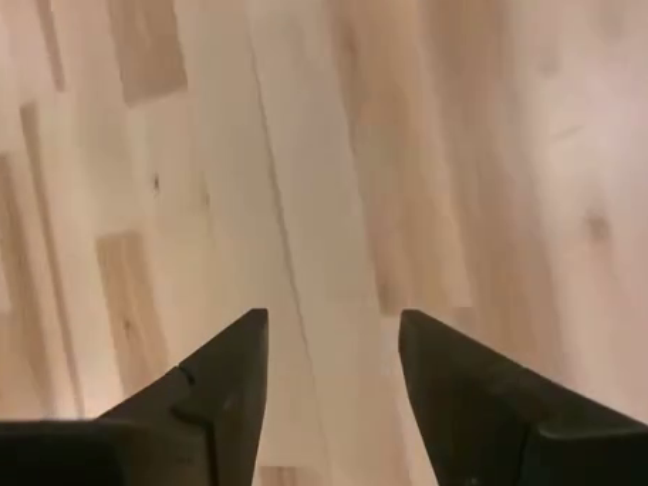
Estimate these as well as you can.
Work out how far the spot at x=424, y=73 is from the camera's viewpoint. Answer in inches. Digits only.
8.9
Find the depth of the spot at x=451, y=78. Answer in inches. Digits only.
8.8
What distance separates the spot at x=547, y=97 from the camera, in inches? Digits only.
8.4
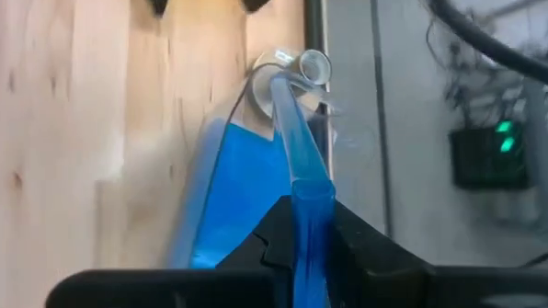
Work out how far the spot at x=509, y=128 is from the camera's viewpoint. Answer in inches. Digits only.
89.5
Find the depth of the spot at x=383, y=18. Answer in inches. Digits only.
86.8
What distance separates the spot at x=393, y=31 from the camera, in inches? Digits only.
88.7
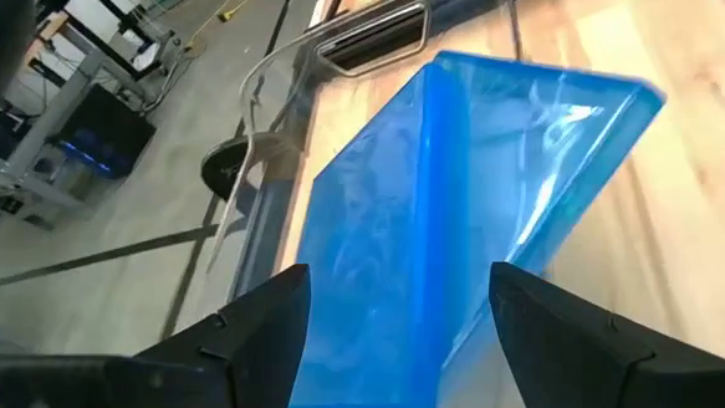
Work out how far the spot at x=291, y=80 is from the camera's viewpoint. Answer in inches. Digits only.
16.6
Find the depth of the spot at x=580, y=8. Answer in inches. Digits only.
11.6
What distance separates the spot at x=141, y=93 from the camera, in inches? Digits only.
130.0
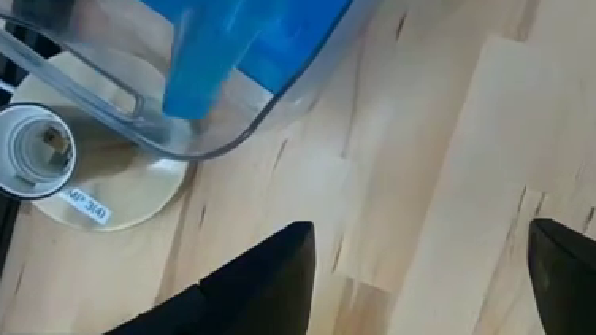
Work out how far the spot at x=51, y=167 is from the camera's viewpoint. Answer in inches. Digits only.
9.6
Find the depth of the spot at x=275, y=297. Answer in inches. Digits only.
3.2
What distance separates the spot at x=492, y=65 from the camera, in inches? Digits only.
10.1
